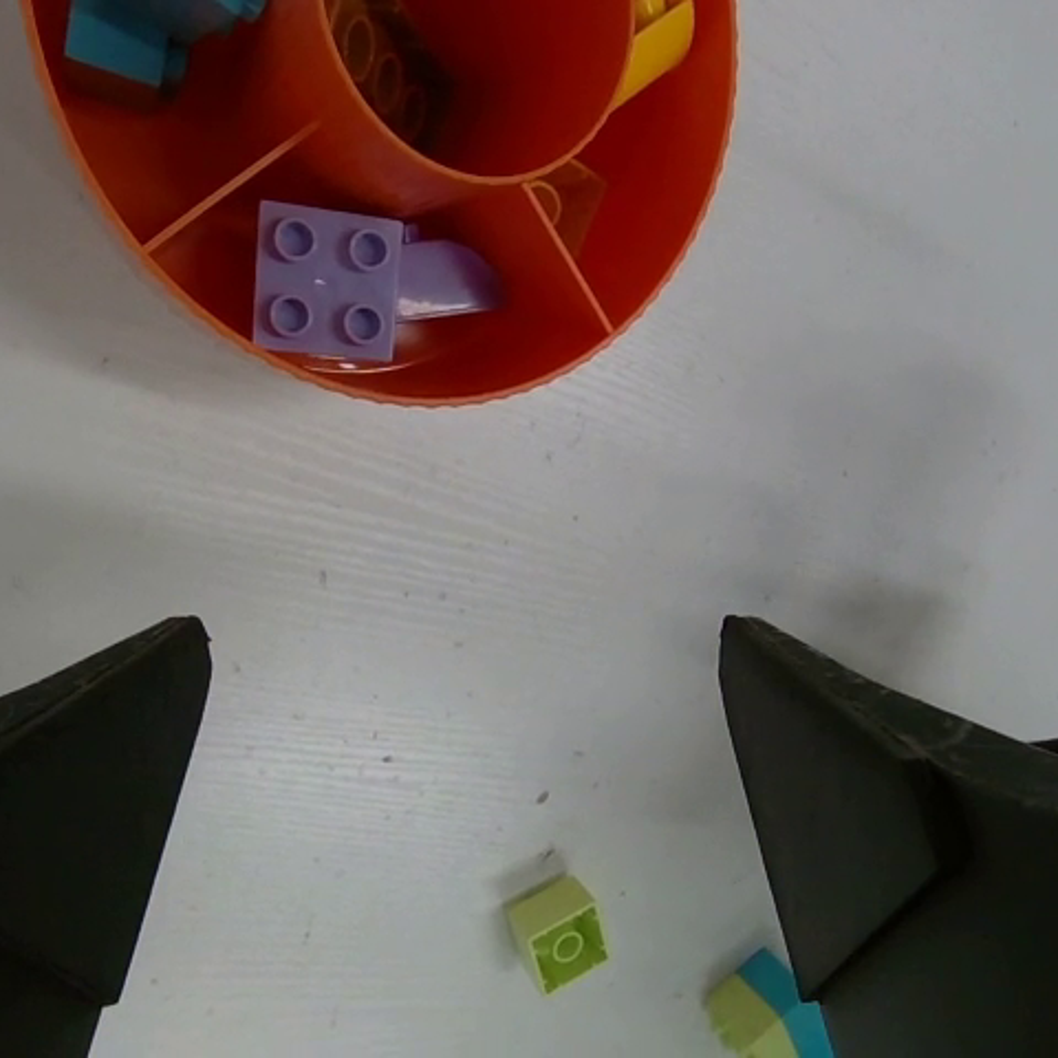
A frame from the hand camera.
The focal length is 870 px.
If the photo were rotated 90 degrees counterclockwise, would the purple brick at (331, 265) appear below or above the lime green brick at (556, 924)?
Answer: Below.
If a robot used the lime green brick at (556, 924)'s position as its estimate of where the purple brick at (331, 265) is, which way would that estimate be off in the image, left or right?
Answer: Right.
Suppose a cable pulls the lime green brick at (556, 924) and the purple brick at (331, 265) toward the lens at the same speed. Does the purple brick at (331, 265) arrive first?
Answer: Yes.
